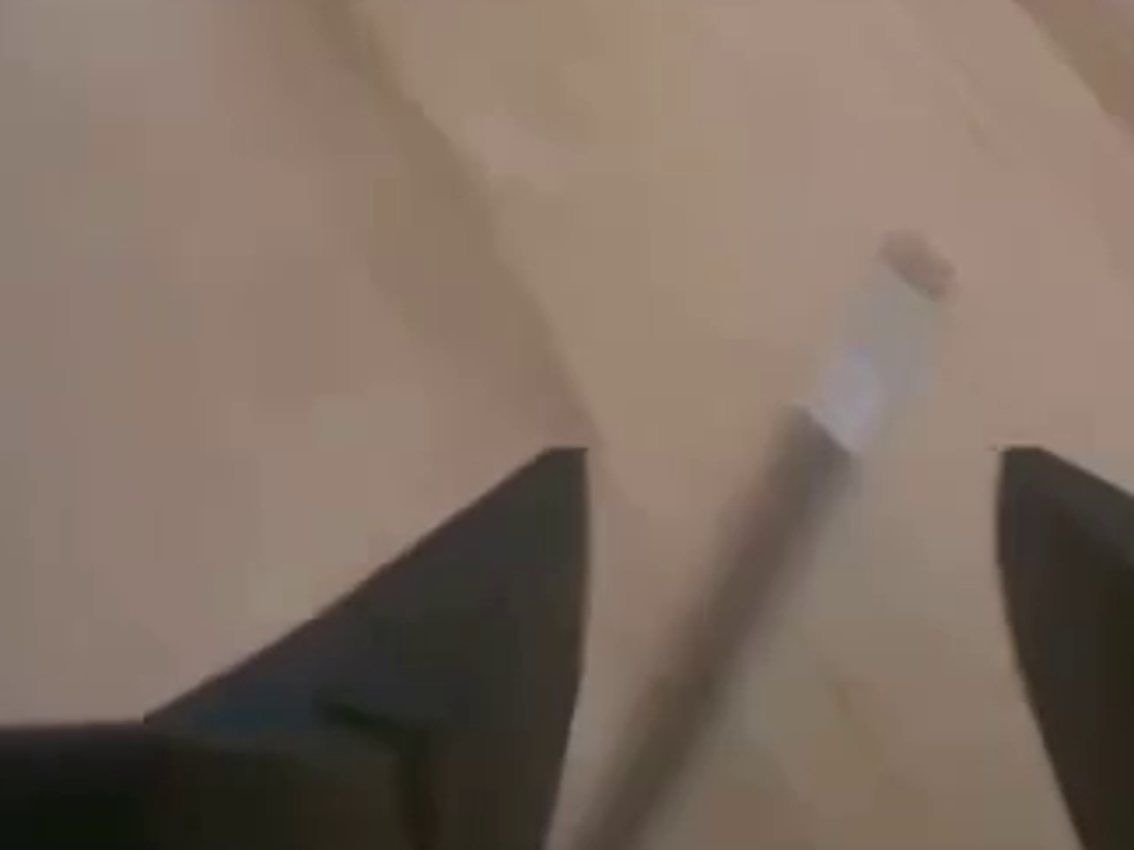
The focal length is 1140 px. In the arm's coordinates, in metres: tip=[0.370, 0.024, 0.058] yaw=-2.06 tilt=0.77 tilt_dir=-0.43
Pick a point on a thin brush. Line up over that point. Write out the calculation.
Thin brush: at (796, 480)
Going straight down, the gripper lands at: (789, 612)
Offset right in the image ≈ 0.001 m
Offset up in the image ≈ 0.021 m
Image right, in the arm's axes = (cos(yaw), sin(yaw)) = (cos(-2.06), sin(-2.06)) = (-0.470, -0.883)
Image up, in the arm's axes = (-sin(yaw), cos(yaw)) = (0.883, -0.470)
Move = offset right × image right + offset up × image up = 0.001 × (-0.470, -0.883) + 0.021 × (0.883, -0.470) = (0.018, -0.011) m
Goal = tip + move = (0.370, 0.024) + (0.018, -0.011) = (0.388, 0.013) m
Length of the move = √(0.018² + (-0.011)²) = 0.021 m
Lined up before moving (within 0.02 m)? 0.021 ≥ 0.02, so no
